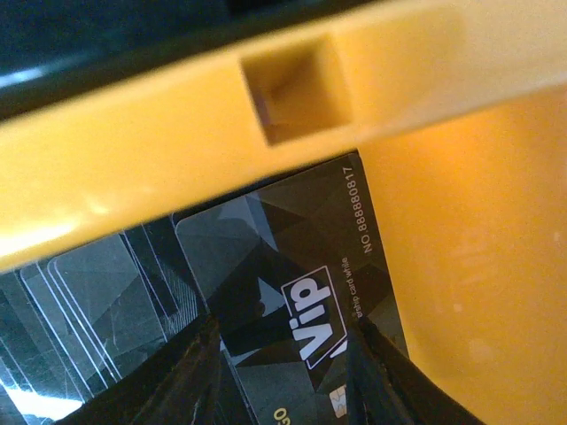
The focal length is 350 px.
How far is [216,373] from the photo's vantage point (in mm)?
89

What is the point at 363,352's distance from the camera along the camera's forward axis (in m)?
0.075

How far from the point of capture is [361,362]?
0.251 feet

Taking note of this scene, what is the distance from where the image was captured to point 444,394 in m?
0.056

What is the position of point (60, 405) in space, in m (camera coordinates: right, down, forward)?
(-0.073, 0.064, 0.112)

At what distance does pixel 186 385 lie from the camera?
65 mm

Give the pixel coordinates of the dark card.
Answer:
[283, 257]

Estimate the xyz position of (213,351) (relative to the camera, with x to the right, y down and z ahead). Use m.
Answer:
(-0.017, 0.034, 0.083)

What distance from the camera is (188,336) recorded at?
7.4 centimetres

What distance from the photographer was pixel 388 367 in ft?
0.211

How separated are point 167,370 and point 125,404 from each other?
0.033ft

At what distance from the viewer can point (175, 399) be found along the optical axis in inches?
2.36

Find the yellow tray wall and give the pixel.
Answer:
(134, 177)
